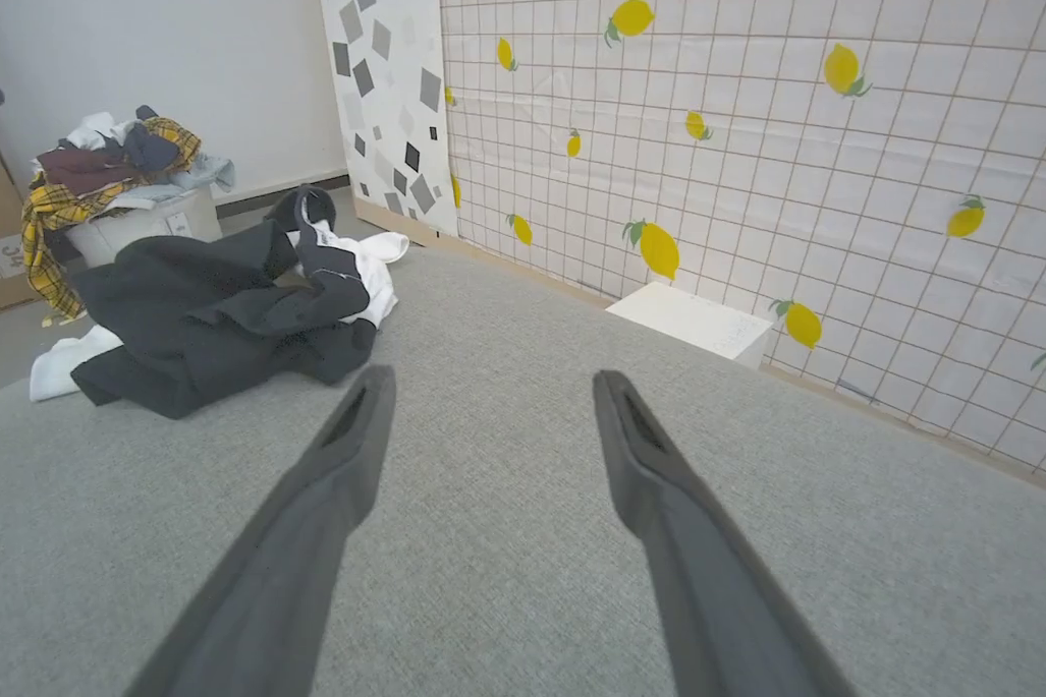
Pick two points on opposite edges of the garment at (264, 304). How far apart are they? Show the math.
Real size ~ 14.9 cm
Opposite edges: (120, 337), (362, 282)
Apparent size = sqrt((362 - 120)**2 + (337 - 282)**2) = 248 px
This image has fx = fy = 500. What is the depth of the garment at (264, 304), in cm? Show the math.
Depth = focal length * real size / apparent size = 500 * 14.9 / 248 = 30.0 cm
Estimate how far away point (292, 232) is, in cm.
41.1
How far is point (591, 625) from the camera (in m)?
0.194
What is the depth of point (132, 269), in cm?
32.0
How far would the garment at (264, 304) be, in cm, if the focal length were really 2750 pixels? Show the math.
Depth = focal length * real size / apparent size = 2750 * 14.9 / 248 = 165.2 cm
